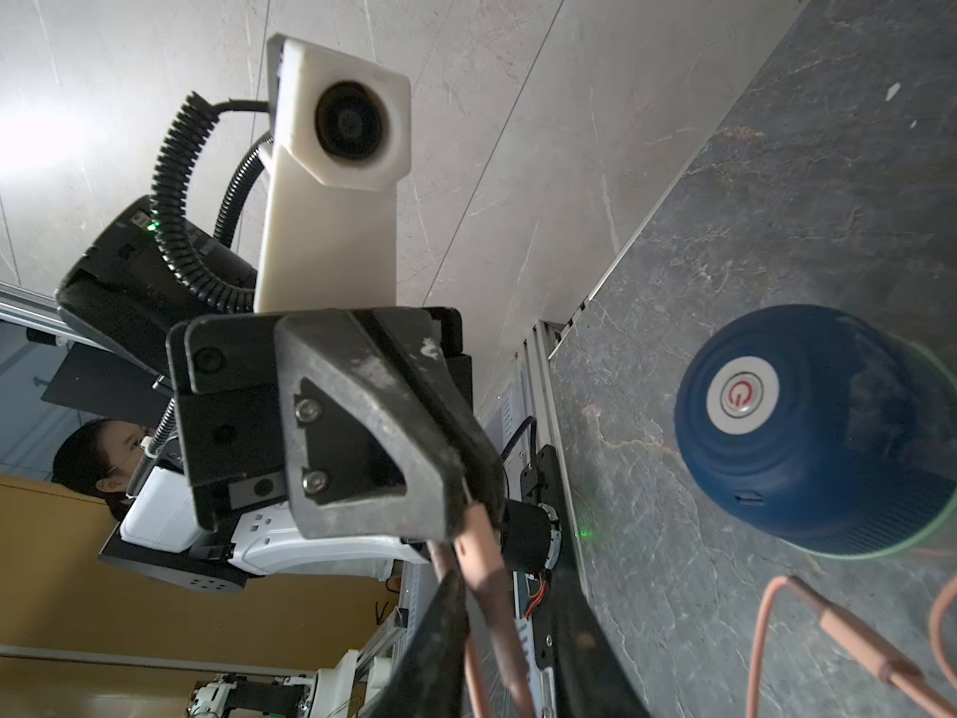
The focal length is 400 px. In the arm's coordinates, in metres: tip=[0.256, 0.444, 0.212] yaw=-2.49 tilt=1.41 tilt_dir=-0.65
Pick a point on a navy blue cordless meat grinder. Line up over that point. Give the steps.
Navy blue cordless meat grinder: pixel (817, 429)
Where the gripper would land: (922, 685)
Offset right in the picture ≈ 0.047 m, after correcting for the viewing angle (in raw pixels, the point is left of the landing spot)
Offset up in the picture ≈ 0.047 m
Picture right, in the arm's axes = (cos(yaw), sin(yaw)) = (cos(-2.49), sin(-2.49)) = (-0.795, -0.606)
Picture up, in the arm's axes = (-sin(yaw), cos(yaw)) = (0.606, -0.795)
Move = offset right · picture right + offset up · picture up = 0.047 · (-0.795, -0.606) + 0.047 · (0.606, -0.795) = (-0.009, -0.066) m
Goal = tip + move = (0.256, 0.444) + (-0.009, -0.066) = (0.247, 0.378) m
Distance to move = √((-0.009)² + (-0.066)²) = 0.067 m
Lined up to begin with (within 0.02 m)? 0.067 ≥ 0.02, so no
